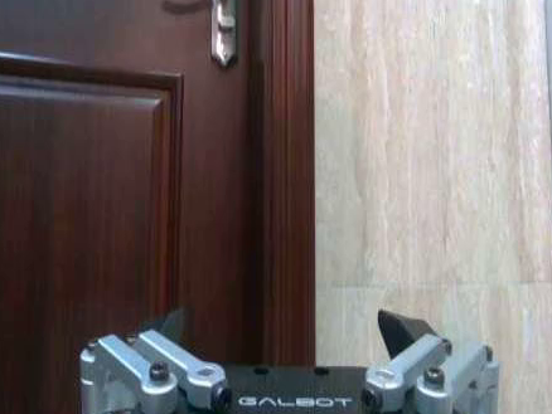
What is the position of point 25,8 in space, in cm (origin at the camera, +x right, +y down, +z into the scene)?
(-38.3, -22.9, 60.5)

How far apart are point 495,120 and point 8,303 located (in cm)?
83.5

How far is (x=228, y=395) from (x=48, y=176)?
0.58 metres

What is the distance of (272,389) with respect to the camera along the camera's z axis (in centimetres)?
13.2

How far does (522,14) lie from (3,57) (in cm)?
91.2

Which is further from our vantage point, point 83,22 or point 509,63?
point 509,63

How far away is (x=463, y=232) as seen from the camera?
71.2 cm

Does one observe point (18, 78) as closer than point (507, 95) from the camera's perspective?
Yes

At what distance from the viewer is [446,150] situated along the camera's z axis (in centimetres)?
71.4

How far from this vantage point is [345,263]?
0.64 meters

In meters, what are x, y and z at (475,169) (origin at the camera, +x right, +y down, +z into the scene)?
(0.353, -0.051, 0.730)

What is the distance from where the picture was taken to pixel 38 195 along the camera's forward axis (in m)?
0.60

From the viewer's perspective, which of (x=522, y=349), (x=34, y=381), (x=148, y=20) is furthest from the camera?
(x=522, y=349)

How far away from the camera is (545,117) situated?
0.79 meters

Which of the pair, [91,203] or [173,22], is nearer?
[91,203]

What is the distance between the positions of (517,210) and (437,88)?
0.736 ft

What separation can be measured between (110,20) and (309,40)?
32.1 cm

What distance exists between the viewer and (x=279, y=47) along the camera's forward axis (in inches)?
24.34

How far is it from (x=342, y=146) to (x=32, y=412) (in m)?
0.55

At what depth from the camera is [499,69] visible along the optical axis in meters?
0.76

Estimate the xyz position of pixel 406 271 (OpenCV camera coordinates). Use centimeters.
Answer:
(21.2, 7.7, 67.2)

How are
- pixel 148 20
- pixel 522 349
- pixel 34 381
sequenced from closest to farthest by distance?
pixel 34 381, pixel 148 20, pixel 522 349

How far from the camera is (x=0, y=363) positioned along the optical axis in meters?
0.58
